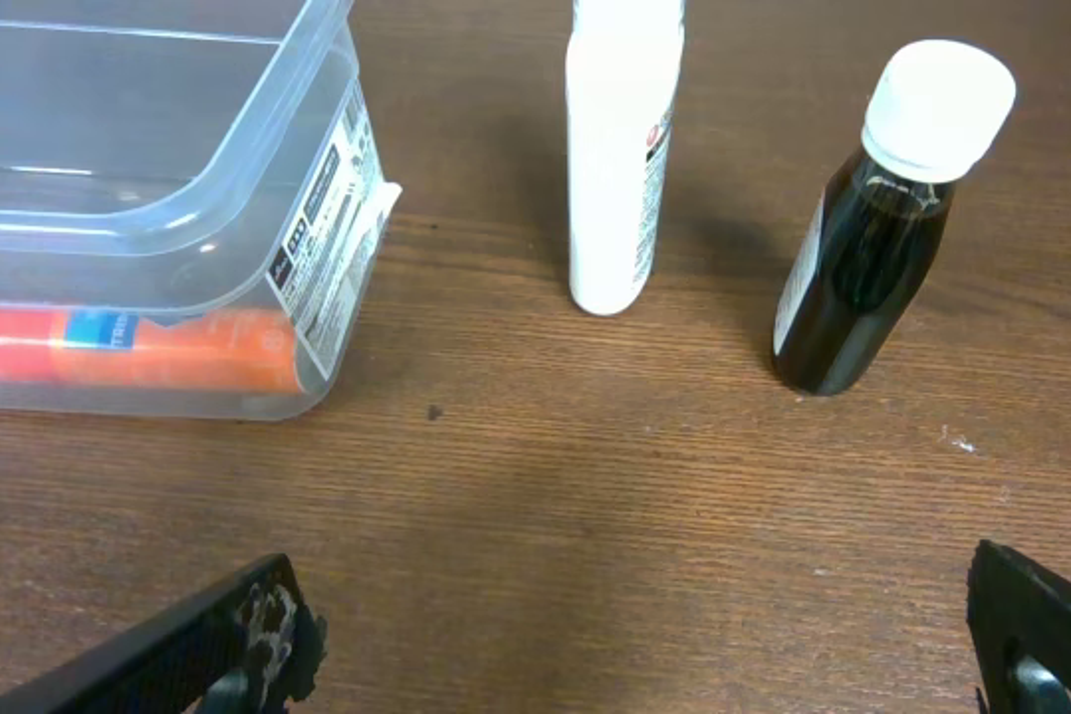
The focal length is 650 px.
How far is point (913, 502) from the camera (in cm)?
21.0
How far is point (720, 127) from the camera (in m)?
0.32
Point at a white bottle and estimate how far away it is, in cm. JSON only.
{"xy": [603, 60], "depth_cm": 16.7}
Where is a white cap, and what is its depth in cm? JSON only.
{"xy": [943, 98], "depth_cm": 14.9}
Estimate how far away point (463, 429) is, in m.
0.22
